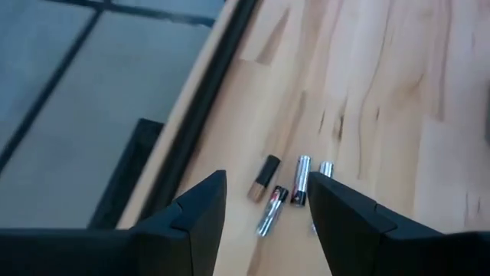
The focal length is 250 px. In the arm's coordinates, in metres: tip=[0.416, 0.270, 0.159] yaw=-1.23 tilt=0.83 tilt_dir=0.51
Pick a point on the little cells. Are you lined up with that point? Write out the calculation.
Little cells: pixel (285, 195)
Where the gripper would land, going straight down: (285, 231)
Error right in the picture ≈ 0.002 m
Error up in the picture ≈ 0.033 m
Picture right, in the arm's axes = (cos(yaw), sin(yaw)) = (cos(-1.23), sin(-1.23)) = (0.334, -0.942)
Picture up, in the arm's axes = (-sin(yaw), cos(yaw)) = (0.942, 0.334)
Move = error right × picture right + error up × picture up = 0.002 × (0.334, -0.942) + 0.033 × (0.942, 0.334) = (0.032, 0.009) m
New position = tip + move = (0.416, 0.270) + (0.032, 0.009) = (0.448, 0.279) m
Length of the move = √(0.032² + 0.009²) = 0.033 m
Lined up (within 0.02 m)? 0.033 ≥ 0.02, so no
